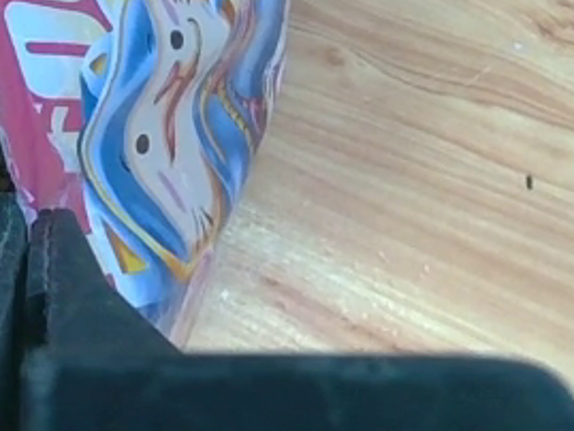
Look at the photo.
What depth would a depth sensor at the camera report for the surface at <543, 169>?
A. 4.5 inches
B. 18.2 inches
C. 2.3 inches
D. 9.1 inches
B
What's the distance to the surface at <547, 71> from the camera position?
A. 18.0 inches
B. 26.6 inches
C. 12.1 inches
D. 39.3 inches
A
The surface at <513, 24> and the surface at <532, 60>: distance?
0.7 inches
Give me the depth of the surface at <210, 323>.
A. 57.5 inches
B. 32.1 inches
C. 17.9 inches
C
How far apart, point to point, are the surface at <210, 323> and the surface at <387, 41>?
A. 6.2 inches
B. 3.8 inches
A
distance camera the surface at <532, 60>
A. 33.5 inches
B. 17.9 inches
B
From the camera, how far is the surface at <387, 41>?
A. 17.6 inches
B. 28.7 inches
A
